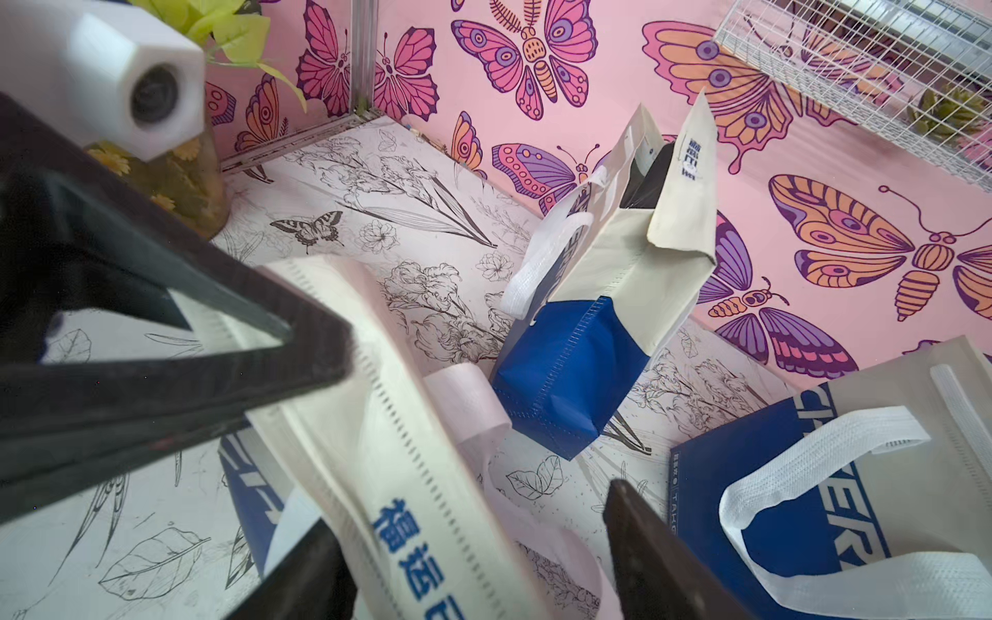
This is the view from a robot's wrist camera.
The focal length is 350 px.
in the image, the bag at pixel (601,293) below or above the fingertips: above
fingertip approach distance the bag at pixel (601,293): 0.18 meters
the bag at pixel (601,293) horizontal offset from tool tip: right: 0.08 meters
